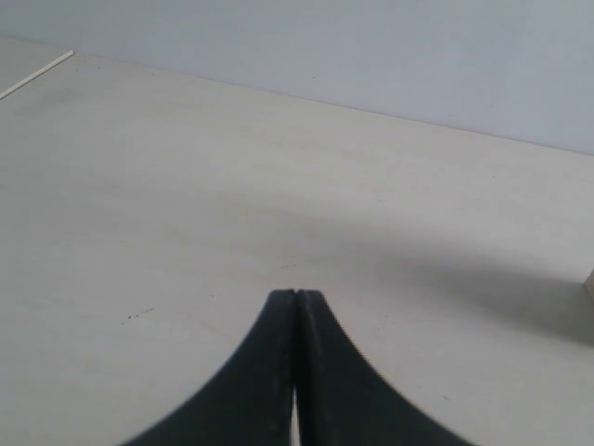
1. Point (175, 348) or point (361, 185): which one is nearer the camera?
point (175, 348)
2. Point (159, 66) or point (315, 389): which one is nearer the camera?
point (315, 389)
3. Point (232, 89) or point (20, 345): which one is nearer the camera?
point (20, 345)
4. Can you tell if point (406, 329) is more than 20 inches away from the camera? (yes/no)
no
